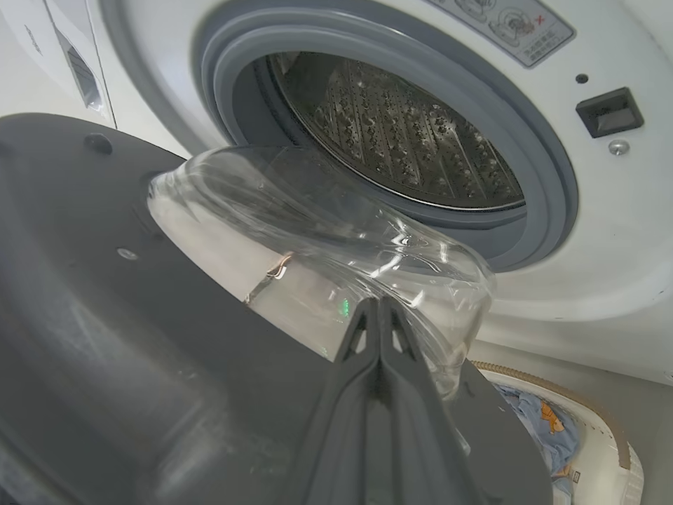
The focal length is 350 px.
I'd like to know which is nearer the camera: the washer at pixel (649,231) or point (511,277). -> The washer at pixel (649,231) is closer to the camera.
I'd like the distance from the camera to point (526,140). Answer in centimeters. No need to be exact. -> That's 16 cm.
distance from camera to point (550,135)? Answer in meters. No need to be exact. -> Around 0.15 m.
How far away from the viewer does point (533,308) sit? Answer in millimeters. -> 371 mm, roughly.
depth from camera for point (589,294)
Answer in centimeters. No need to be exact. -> Its depth is about 28 cm.
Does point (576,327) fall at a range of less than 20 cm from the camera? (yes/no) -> no
